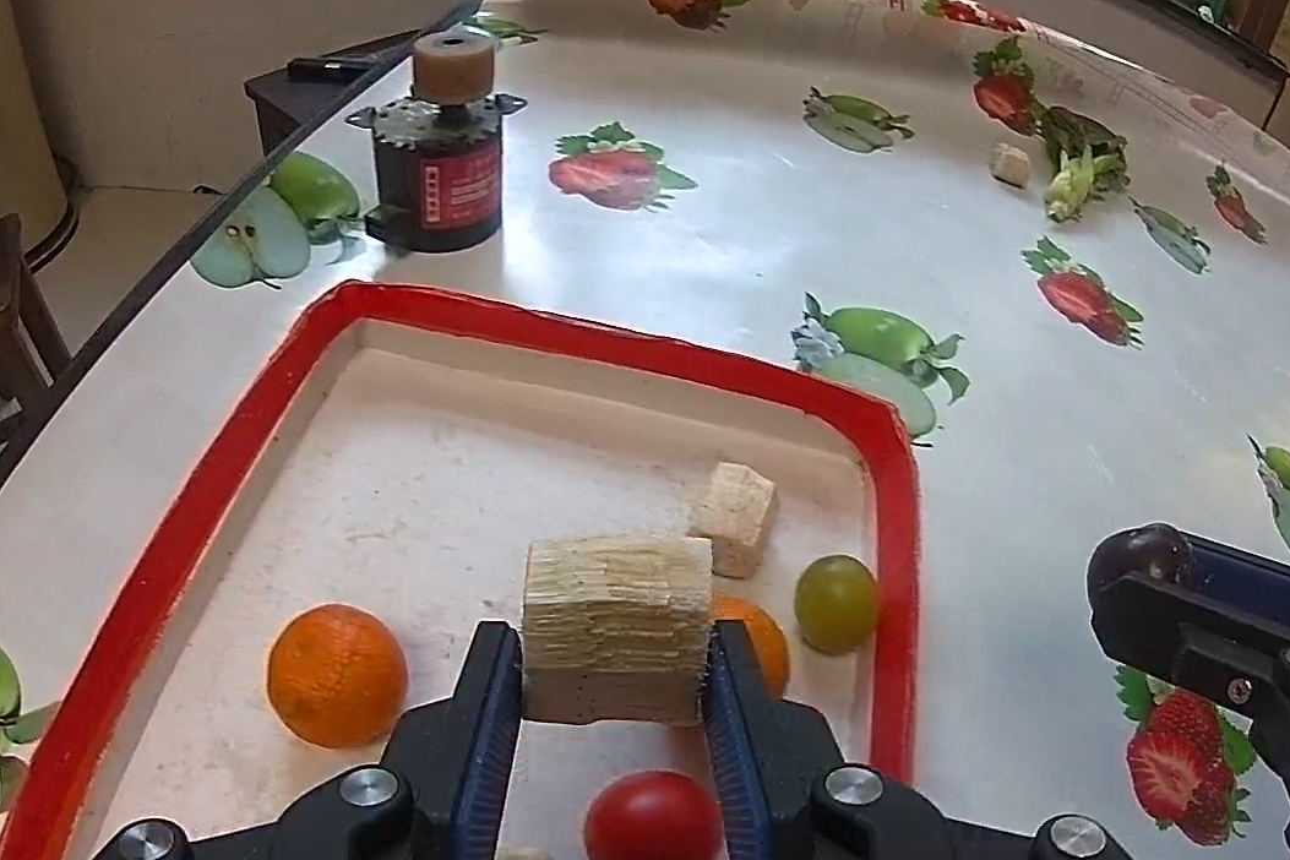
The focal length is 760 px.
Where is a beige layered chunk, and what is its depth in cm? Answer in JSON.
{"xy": [616, 629], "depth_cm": 10.5}
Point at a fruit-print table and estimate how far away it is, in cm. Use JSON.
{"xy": [1014, 406], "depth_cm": 28.8}
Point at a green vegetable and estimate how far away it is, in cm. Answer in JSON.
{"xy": [1082, 167], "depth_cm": 41.1}
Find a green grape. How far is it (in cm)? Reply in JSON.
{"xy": [837, 604], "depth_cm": 19.8}
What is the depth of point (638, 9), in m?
0.494
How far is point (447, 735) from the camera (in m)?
0.087
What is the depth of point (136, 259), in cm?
148.0
